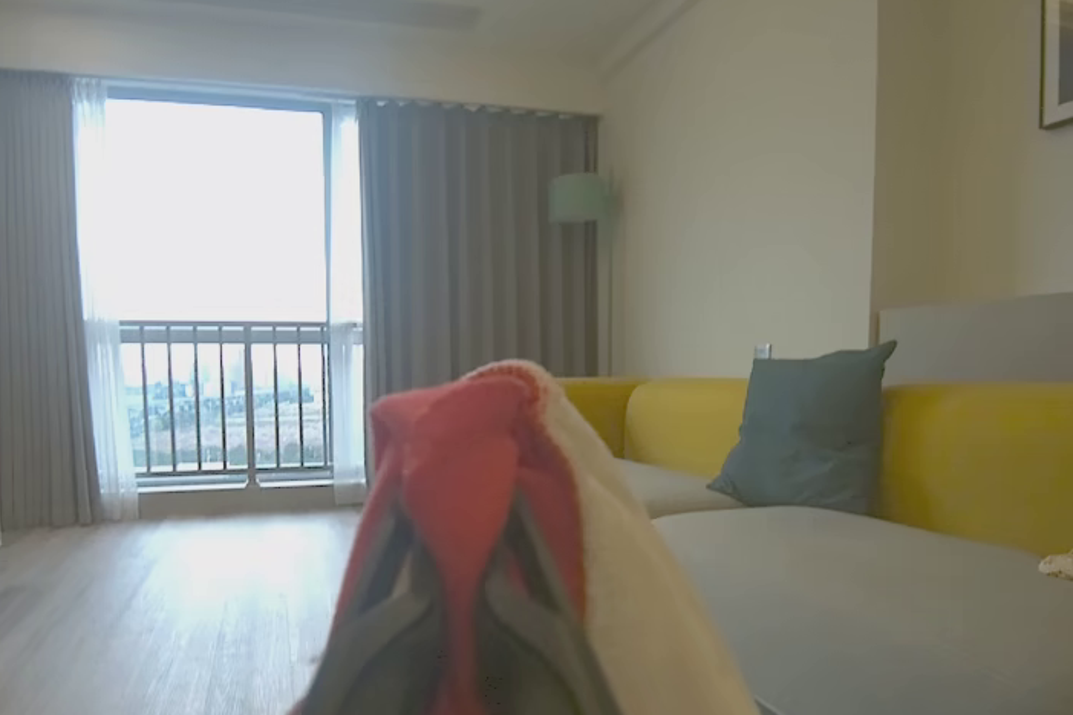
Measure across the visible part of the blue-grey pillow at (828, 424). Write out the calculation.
True span ≈ 35.2 cm
Edge pixels: (744, 414), (881, 431)
Apparent span = √((881 - 744)² + (431 - 414)²) = 138 px
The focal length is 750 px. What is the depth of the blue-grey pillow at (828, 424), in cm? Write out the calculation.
Distance from the camera = focal length × true span / apparent span = 750 × 35.2 / 138 = 191.3 cm
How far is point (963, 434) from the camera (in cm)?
153.6
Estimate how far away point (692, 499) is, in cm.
192.1
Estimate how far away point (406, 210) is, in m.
3.46
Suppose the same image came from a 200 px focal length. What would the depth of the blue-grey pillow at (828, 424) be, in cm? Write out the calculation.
Distance from the camera = focal length × true span / apparent span = 200 × 35.2 / 138 = 51.0 cm
